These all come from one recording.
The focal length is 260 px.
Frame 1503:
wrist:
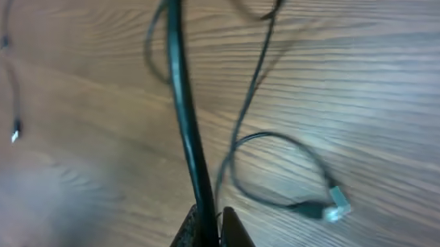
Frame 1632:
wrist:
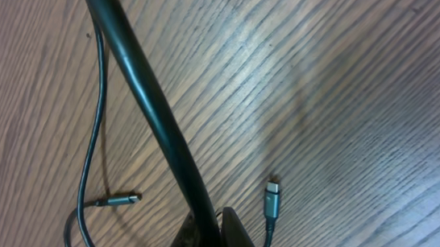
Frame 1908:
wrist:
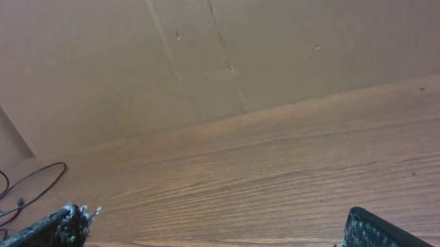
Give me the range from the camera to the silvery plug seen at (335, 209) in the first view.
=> 0.259 m.
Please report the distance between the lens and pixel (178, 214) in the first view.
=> 0.348 m.
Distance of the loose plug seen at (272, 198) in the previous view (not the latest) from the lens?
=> 0.194 m.
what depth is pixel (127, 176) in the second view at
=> 0.232 m.
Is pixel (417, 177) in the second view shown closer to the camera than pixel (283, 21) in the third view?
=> Yes.
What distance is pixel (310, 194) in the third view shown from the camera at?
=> 0.345 m.
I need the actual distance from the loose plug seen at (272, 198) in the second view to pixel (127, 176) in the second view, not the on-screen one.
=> 0.128 m.
